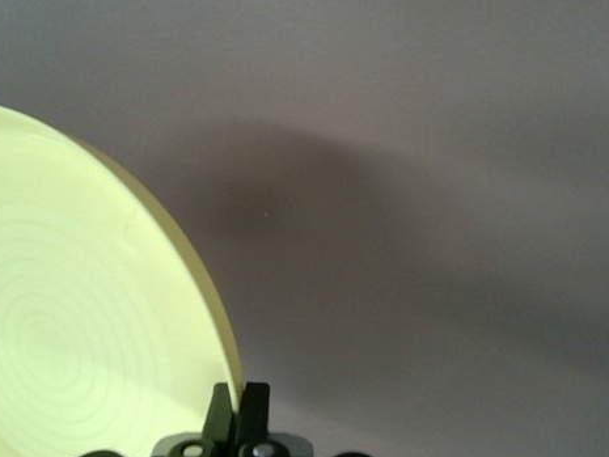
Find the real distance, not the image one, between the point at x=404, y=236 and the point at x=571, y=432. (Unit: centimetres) Roughly 16.2 centimeters
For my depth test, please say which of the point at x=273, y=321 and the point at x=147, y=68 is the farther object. The point at x=273, y=321
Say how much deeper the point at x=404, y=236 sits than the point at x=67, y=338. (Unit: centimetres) Roughly 10.9 centimeters
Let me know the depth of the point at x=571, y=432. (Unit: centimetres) Roughly 31.6 centimeters
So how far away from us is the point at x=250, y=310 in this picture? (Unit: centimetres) Roughly 34.5 centimeters
